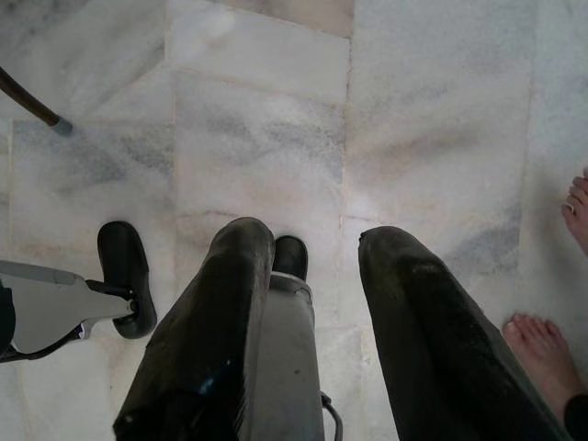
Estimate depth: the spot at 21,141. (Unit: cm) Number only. 64.1
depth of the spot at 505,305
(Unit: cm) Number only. 68.7
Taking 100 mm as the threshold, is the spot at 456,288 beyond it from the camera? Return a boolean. False
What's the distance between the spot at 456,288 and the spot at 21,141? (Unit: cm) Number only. 76.6
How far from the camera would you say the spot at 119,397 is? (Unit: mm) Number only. 658
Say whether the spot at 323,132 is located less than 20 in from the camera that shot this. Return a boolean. False
